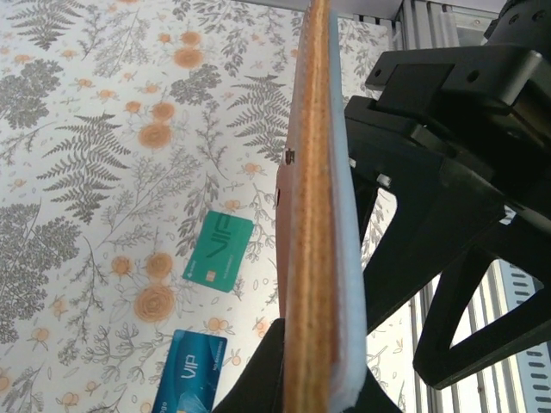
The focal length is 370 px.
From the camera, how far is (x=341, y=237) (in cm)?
6.3

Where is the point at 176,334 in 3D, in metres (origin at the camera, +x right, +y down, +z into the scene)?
(-0.098, 0.128, 0.379)

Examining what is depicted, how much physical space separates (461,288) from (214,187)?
1.128ft

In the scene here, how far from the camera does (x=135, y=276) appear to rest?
0.403m

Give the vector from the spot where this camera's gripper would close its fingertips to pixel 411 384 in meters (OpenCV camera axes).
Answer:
(0.130, 0.147, 0.275)

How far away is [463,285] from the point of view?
6.15 inches

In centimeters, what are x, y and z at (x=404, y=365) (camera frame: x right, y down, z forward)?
(13.4, 16.5, 37.8)

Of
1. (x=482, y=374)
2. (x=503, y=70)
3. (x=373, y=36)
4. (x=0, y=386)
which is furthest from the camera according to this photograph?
(x=373, y=36)

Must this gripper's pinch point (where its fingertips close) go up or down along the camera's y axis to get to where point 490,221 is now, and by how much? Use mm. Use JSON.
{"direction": "up", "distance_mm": 30}

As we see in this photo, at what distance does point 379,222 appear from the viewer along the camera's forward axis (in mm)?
451

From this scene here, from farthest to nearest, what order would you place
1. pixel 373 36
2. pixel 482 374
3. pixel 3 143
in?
pixel 373 36 > pixel 3 143 > pixel 482 374

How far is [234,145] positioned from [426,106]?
40.5 cm

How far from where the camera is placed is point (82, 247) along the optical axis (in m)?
0.414

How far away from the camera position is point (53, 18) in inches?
22.45

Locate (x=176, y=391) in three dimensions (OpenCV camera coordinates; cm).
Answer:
(-9.2, 17.4, 35.5)

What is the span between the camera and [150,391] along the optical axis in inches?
13.95

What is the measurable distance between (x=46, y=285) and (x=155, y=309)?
0.373 ft

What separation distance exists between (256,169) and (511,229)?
355 mm

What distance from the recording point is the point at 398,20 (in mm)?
664

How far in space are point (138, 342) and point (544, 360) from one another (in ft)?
1.404

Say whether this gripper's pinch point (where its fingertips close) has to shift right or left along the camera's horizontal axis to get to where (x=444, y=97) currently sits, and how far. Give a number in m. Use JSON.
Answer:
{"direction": "right", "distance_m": 0.037}

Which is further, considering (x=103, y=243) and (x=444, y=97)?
(x=103, y=243)

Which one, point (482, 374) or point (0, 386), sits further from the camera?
point (482, 374)

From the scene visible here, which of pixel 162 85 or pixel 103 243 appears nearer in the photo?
pixel 103 243

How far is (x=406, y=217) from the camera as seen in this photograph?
95 millimetres

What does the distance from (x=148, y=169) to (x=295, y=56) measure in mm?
285

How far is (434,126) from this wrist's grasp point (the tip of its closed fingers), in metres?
0.067
